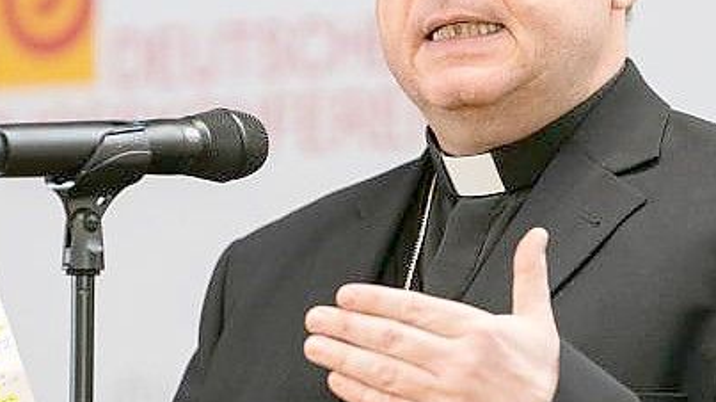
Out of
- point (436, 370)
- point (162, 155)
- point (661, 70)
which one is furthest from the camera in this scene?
point (661, 70)

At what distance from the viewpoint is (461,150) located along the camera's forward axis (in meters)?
6.06

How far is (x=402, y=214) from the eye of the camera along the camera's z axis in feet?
20.3

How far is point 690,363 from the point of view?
5.26m

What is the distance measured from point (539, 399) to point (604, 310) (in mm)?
952

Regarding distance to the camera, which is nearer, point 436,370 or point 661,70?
point 436,370

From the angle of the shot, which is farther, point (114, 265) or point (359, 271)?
point (114, 265)

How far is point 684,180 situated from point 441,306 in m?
1.36

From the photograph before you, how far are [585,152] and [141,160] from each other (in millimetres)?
965

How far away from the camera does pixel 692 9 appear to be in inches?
334

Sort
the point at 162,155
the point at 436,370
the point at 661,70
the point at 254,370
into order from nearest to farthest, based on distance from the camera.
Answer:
the point at 436,370 → the point at 162,155 → the point at 254,370 → the point at 661,70

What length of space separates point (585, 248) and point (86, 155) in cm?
85

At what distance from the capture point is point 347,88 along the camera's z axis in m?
9.03

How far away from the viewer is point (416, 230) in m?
6.23

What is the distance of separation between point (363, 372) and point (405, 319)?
0.22 ft

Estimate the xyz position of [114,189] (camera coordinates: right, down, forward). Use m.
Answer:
(-0.28, -0.01, 4.97)

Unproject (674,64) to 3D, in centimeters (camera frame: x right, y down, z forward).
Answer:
(62, -27, 849)

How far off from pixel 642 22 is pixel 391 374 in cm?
434

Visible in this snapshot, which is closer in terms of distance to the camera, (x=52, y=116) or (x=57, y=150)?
(x=57, y=150)

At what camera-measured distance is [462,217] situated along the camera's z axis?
5994 mm

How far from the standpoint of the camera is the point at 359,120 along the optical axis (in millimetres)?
9042

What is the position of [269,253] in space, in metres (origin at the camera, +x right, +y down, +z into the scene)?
(-0.13, 0.08, 6.38)

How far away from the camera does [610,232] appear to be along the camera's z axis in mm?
5490
